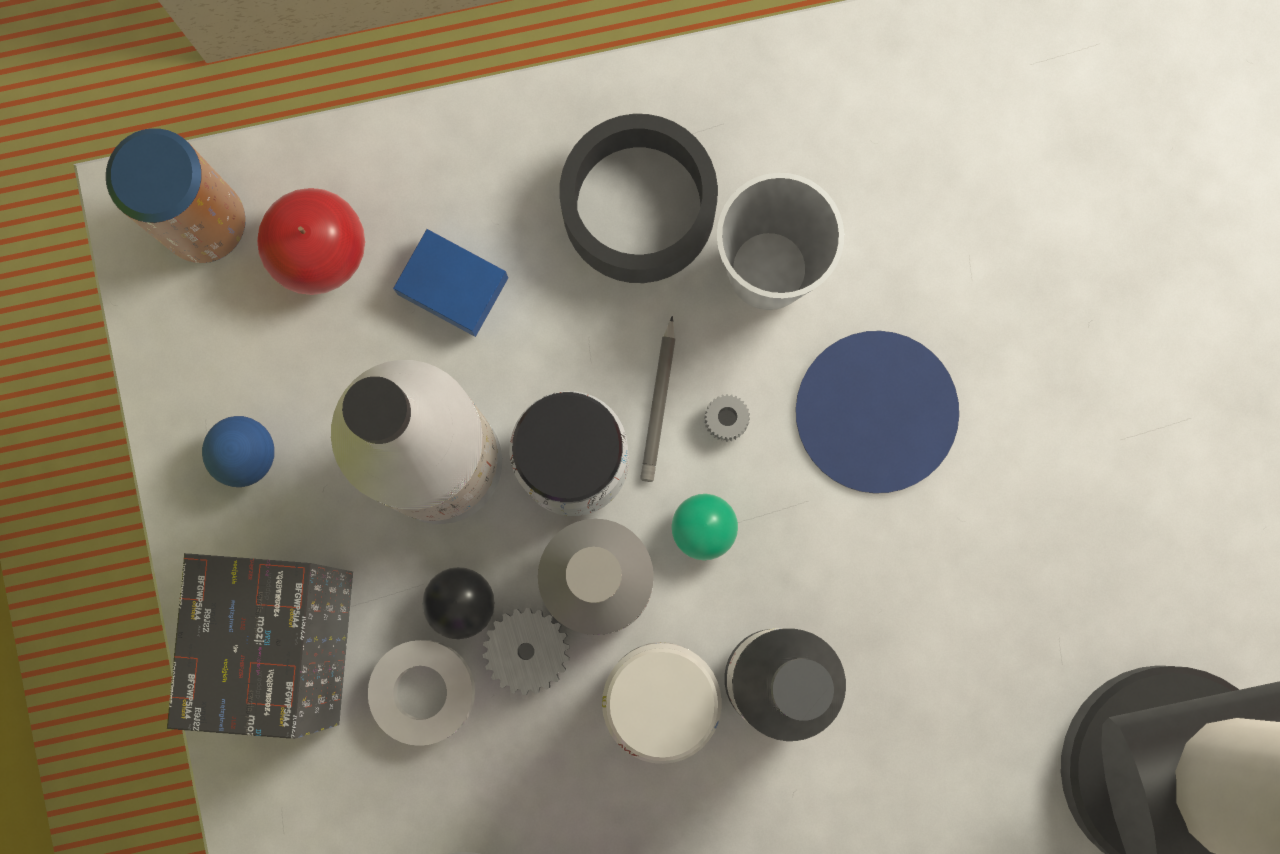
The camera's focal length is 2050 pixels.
### What distance separates the pen at (658, 404) from the camera? Measure in metres.
1.24 meters.

### What distance separates the point at (720, 550) from the camera? Measure in metres.
1.21 meters.

### What distance separates the bottle at (785, 683) from the camera? Measure in metres.
1.00 meters.

### What distance separates the point at (1021, 249) from the camera? Measure in metres.
1.26 meters.

